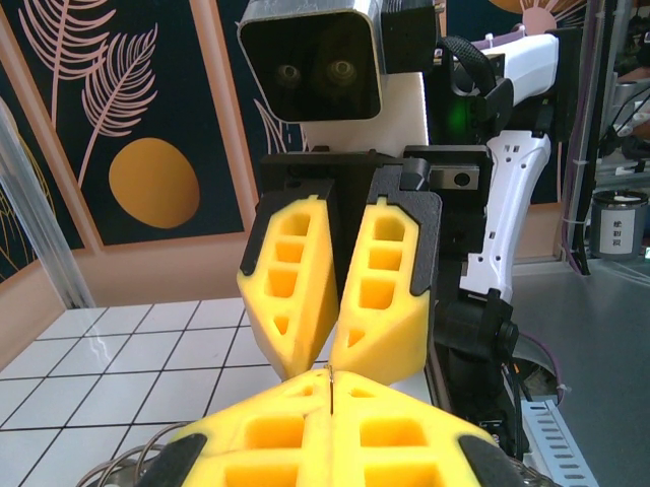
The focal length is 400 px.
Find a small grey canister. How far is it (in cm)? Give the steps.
Location: (616, 210)
Opposite edges: (616, 259), (620, 190)
Size in pixels = √((620 - 616)² + (259 - 190)²) = 69 px
Actual size ≈ 12.6 cm
Depth = focal length · actual size / size in pixels = 400 · 12.6 / 69 = 73.0 cm
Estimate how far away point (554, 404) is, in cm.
47.6
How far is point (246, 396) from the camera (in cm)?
55.5
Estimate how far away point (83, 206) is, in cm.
80.2
